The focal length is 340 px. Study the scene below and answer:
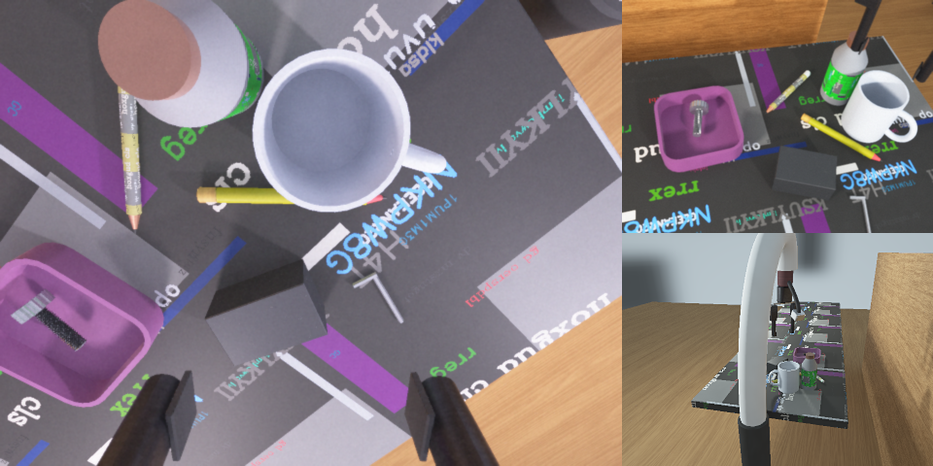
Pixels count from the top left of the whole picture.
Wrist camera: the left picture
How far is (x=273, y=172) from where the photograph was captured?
177 millimetres

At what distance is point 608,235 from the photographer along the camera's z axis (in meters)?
0.29

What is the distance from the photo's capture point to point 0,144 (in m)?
0.24

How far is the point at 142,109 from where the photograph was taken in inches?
9.43

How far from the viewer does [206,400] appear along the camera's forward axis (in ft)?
1.13

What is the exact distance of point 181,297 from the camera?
299 mm

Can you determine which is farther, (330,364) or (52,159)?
(330,364)

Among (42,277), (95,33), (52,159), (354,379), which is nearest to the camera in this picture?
(95,33)

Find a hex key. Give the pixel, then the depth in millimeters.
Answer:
(383, 292), 299 millimeters

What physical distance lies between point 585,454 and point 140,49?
6.867 feet

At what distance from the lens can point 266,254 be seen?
0.29 m

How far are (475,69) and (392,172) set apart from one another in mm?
128

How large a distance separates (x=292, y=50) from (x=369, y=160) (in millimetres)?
92

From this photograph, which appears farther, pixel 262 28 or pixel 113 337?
pixel 113 337

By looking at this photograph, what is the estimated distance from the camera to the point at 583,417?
1.38 m

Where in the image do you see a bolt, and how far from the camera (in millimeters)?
(48, 320), 279 millimeters

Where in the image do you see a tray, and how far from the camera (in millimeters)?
(81, 312), 298 millimeters

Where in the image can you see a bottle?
[179,61]

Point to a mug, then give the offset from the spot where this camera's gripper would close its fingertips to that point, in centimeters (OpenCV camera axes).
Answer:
[335,131], offset (2.1, -12.0, 14.6)

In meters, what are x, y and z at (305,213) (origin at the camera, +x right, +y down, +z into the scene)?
(-0.004, -0.016, 0.273)

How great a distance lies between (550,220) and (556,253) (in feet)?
0.11

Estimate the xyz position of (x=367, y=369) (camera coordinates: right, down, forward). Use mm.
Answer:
(55, 135, 337)

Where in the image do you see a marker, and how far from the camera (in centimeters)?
[248,196], 25.4 centimeters
